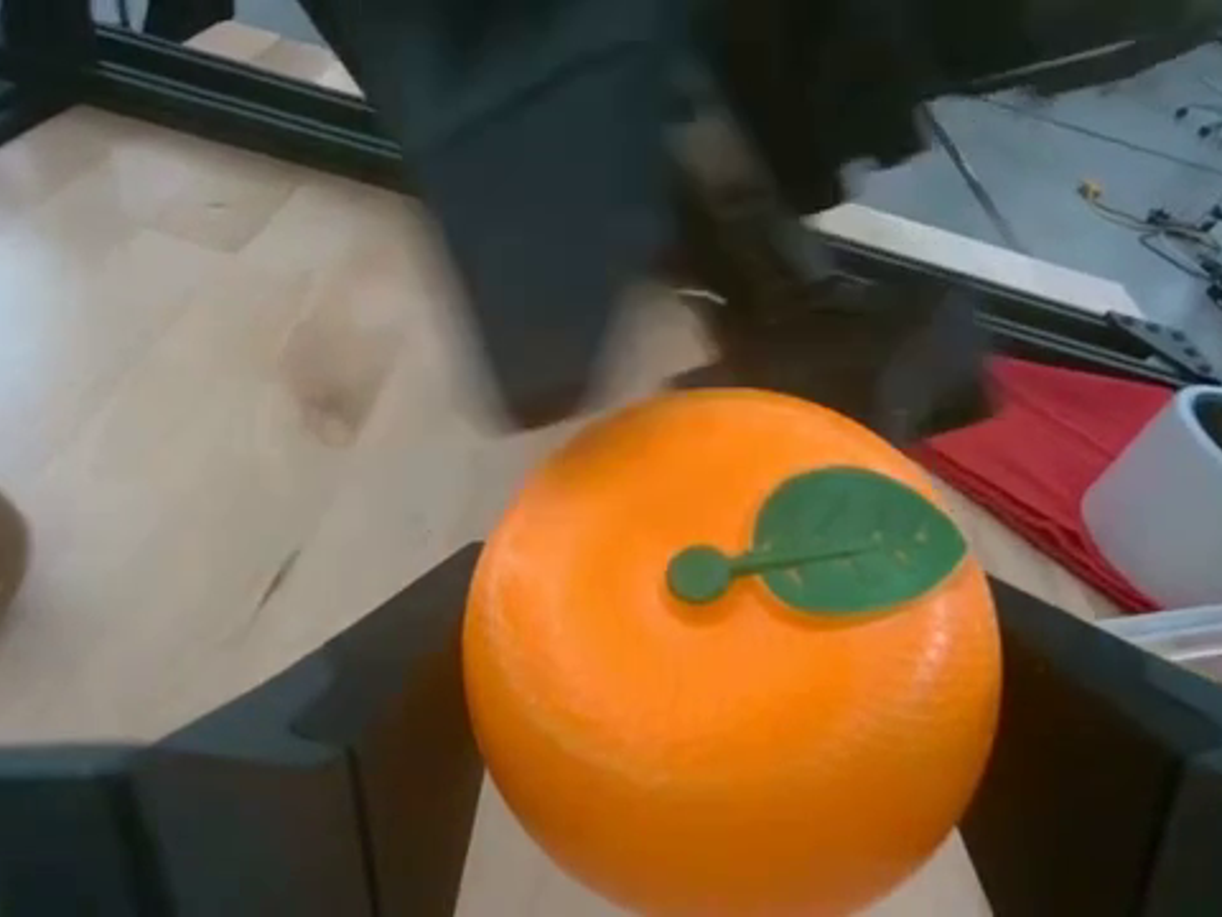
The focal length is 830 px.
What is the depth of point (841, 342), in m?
0.16
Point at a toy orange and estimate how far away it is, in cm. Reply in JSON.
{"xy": [734, 658], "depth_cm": 6.7}
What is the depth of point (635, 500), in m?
0.08
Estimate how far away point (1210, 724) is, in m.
0.06
